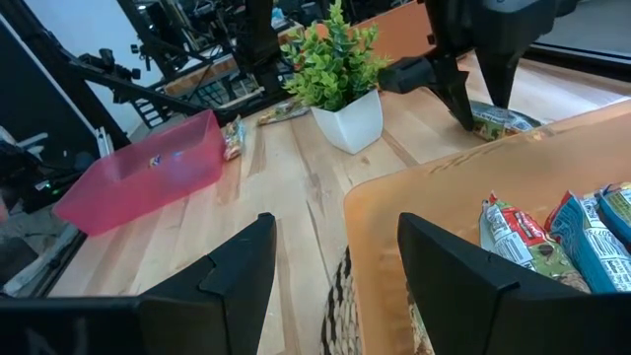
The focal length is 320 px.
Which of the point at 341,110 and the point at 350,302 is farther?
the point at 341,110

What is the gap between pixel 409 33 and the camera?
1.613 ft

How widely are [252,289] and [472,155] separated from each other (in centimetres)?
19.6

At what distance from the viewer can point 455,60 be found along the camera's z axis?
0.960 ft

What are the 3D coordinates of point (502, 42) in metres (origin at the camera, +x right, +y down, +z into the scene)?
(0.150, -0.104, 0.252)

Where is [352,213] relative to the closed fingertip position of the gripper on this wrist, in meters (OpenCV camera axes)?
(0.017, 0.009, 0.115)

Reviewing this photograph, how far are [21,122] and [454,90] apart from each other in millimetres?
3284

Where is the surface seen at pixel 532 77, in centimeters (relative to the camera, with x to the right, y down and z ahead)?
(28.1, -12.4, 40.7)

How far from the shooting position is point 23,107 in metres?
2.466

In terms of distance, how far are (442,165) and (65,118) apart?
3.137 m

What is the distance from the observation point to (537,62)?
433 millimetres

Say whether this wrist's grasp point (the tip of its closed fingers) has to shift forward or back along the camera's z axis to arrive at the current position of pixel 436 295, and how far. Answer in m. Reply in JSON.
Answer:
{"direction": "back", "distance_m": 0.028}

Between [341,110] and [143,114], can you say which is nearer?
[341,110]

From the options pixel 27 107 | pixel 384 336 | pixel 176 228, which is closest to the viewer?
pixel 384 336

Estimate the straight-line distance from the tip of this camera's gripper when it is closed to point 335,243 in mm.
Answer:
196

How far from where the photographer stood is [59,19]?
2.139 metres

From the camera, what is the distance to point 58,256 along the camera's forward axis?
0.469 metres

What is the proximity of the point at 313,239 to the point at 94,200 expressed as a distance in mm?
363

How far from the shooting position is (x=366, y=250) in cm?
23.0

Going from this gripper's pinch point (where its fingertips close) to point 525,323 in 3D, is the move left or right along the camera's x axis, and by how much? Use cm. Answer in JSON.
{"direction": "right", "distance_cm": 2.4}

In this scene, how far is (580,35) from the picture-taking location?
1.554 ft

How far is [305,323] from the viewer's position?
9.54 inches

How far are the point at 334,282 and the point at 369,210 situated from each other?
67 mm

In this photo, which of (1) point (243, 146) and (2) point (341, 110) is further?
(1) point (243, 146)

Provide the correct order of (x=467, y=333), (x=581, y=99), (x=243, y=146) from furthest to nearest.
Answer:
1. (x=243, y=146)
2. (x=581, y=99)
3. (x=467, y=333)

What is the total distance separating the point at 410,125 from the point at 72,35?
2670 mm

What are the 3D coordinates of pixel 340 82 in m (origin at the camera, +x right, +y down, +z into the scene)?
(0.031, -0.104, 0.363)
